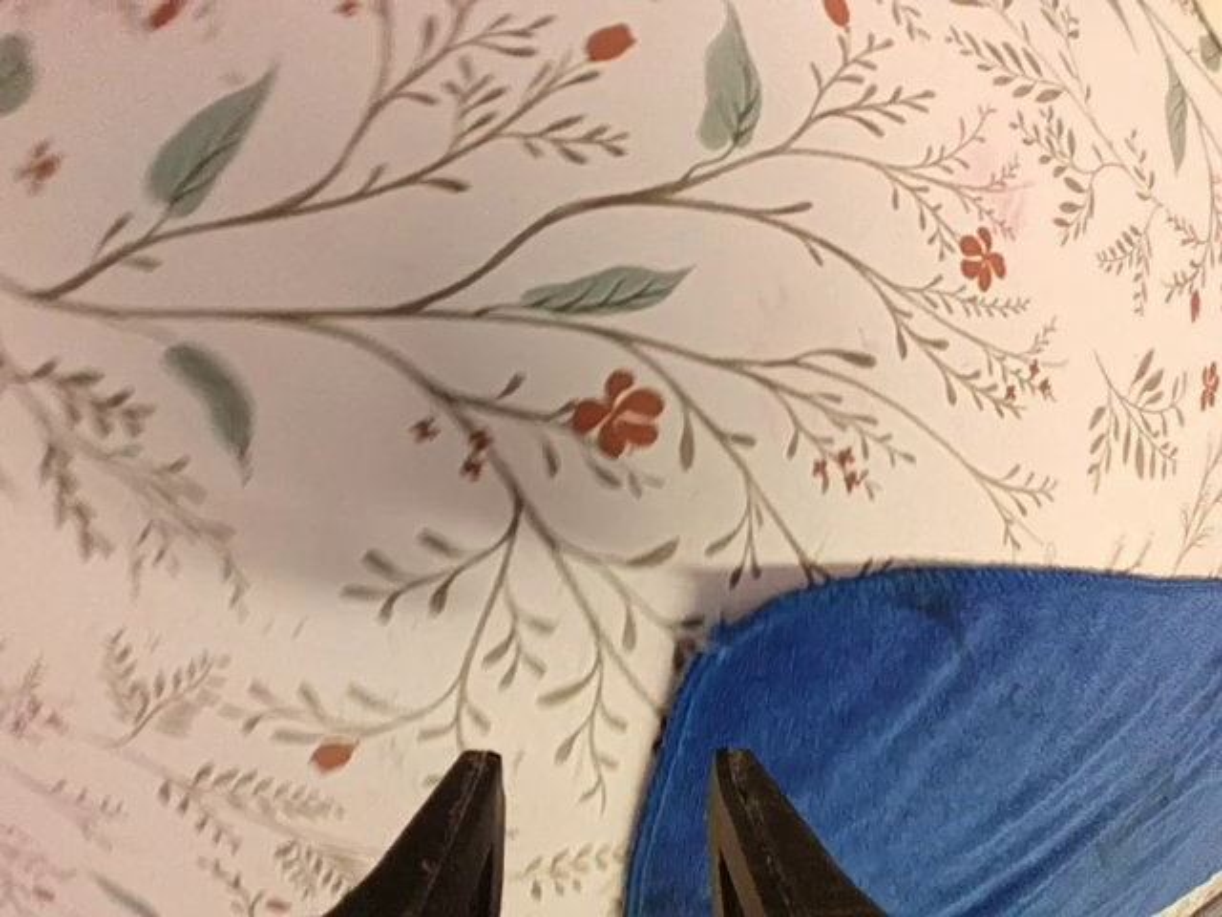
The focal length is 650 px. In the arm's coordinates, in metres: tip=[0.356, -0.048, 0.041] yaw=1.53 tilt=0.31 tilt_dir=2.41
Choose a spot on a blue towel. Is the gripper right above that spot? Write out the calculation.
Blue towel: pixel (995, 740)
Going straight down, the gripper lands at: (573, 671)
Gap right in the picture ~ 0.129 m
Gap up in the picture ~ -0.052 m
Picture right, in the arm's axes = (cos(yaw), sin(yaw)) = (cos(1.53), sin(1.53)) = (0.041, 0.999)
Picture up, in the arm's axes = (-sin(yaw), cos(yaw)) = (-0.999, 0.041)
Move = gap right * picture right + gap up * picture up = 0.129 * (0.041, 0.999) + (-0.052) * (-0.999, 0.041) = (0.057, 0.127) m
New position = tip + move = (0.356, -0.048) + (0.057, 0.127) = (0.413, 0.079) m
Distance to move = sqrt(0.057**2 + 0.127**2) = 0.139 m
Lined up (within 0.02 m)? 0.139 >= 0.02, so no
